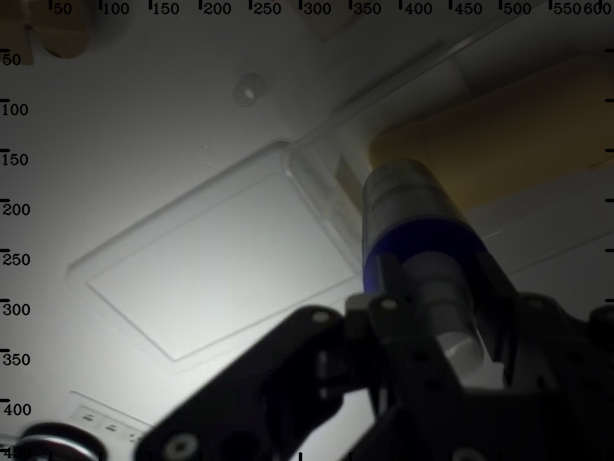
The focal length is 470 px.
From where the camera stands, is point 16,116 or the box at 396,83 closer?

the box at 396,83

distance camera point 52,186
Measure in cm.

52.9 centimeters

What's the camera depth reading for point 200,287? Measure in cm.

58.0 centimeters

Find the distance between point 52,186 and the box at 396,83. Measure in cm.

37.7 centimeters

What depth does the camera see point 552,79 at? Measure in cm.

35.8 centimeters

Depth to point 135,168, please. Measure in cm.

50.7 centimeters

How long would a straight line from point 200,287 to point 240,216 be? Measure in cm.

11.9 centimeters

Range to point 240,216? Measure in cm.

51.8 centimeters

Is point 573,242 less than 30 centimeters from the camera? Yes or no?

no

